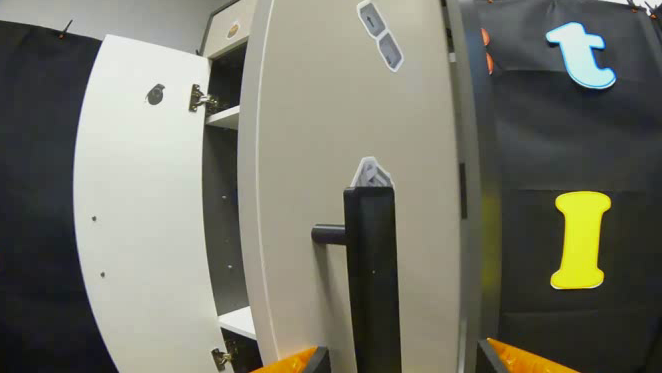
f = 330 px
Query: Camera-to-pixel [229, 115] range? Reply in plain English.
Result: 60.0 centimetres from the camera.
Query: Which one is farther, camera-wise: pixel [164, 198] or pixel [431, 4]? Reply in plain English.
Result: Pixel [164, 198].
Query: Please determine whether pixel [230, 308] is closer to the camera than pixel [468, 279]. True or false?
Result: false
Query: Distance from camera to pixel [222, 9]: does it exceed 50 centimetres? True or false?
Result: true
